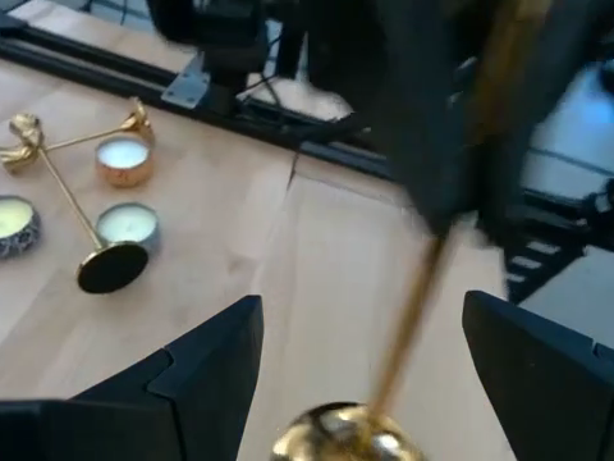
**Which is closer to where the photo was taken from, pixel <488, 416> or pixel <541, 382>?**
Pixel <541, 382>.

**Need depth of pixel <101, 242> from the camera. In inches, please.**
16.4 inches.

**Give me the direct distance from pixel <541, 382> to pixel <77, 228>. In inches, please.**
19.1 inches.

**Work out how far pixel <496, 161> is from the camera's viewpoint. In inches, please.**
3.0 inches.

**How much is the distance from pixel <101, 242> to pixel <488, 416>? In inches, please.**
14.6 inches.

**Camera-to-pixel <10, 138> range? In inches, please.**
20.5 inches.

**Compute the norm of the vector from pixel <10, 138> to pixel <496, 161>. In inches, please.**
23.9 inches.

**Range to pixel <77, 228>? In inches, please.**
18.1 inches.

